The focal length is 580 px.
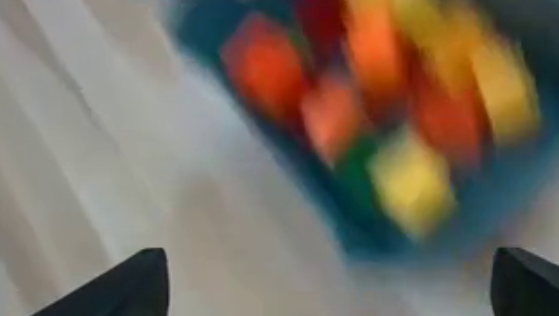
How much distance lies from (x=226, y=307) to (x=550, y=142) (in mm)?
200

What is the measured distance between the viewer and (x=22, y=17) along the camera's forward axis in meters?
0.51

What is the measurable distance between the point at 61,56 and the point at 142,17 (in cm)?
7.9

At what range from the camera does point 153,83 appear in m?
0.42

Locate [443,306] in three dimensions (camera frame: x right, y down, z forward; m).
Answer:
(0.083, 0.075, 0.292)

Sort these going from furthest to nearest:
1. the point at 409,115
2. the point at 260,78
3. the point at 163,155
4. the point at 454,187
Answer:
the point at 163,155, the point at 260,78, the point at 409,115, the point at 454,187

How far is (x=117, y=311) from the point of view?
0.260 ft

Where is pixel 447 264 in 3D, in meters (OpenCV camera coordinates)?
(0.086, 0.055, 0.298)

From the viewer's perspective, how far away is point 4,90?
1.613 feet

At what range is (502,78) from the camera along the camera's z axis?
283mm

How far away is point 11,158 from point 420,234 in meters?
0.33

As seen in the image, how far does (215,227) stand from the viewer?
36.3 centimetres

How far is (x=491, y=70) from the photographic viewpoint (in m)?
0.28

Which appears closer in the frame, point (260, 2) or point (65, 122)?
point (260, 2)

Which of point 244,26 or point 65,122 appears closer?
point 244,26

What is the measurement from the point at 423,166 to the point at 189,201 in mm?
160

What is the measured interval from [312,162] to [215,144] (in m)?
0.08

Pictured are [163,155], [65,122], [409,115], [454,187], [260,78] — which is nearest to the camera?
[454,187]

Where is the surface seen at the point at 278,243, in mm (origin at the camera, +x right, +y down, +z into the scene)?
(0, 50, 342)

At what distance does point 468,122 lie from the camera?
293 mm

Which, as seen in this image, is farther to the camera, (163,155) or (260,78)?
(163,155)

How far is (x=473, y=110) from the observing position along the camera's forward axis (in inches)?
11.51

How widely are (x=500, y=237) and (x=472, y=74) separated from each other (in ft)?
0.27
